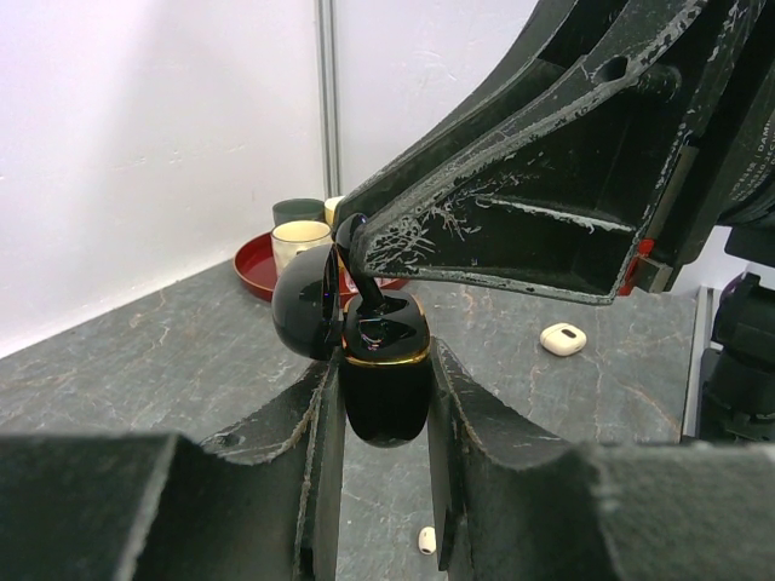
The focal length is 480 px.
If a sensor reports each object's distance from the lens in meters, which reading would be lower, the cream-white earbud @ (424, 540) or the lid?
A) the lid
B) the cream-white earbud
A) the lid

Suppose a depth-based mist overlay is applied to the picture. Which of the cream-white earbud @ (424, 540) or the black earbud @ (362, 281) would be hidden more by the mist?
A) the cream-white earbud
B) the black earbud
A) the cream-white earbud

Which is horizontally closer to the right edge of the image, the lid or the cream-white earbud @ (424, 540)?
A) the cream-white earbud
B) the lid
A) the cream-white earbud

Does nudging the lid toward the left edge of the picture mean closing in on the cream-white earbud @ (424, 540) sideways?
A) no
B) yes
A) no

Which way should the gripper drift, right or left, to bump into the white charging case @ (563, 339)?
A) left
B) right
B) right

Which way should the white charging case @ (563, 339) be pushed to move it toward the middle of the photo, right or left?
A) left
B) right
A) left

